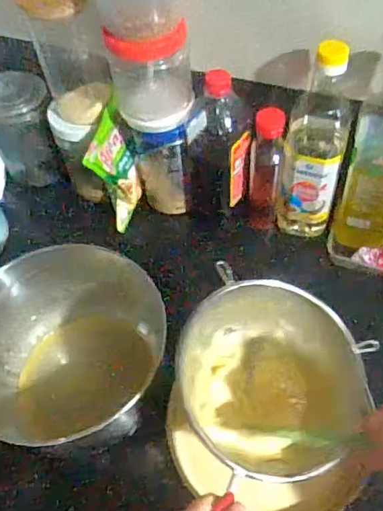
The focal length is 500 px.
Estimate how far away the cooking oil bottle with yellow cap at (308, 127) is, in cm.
64.3
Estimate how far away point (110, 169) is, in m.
0.695
